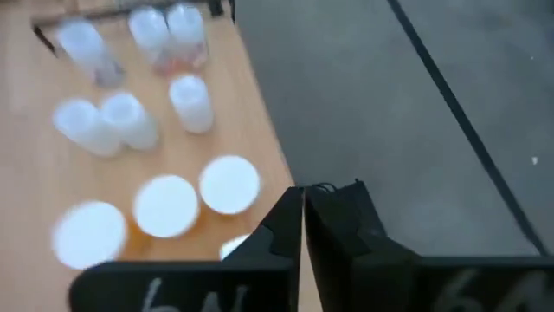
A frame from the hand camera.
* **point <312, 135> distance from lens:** 52.9 inches
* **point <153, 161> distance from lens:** 10.9 inches
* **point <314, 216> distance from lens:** 3.5 inches
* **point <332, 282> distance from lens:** 3.0 inches
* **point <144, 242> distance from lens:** 9.9 inches
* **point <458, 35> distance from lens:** 64.5 inches
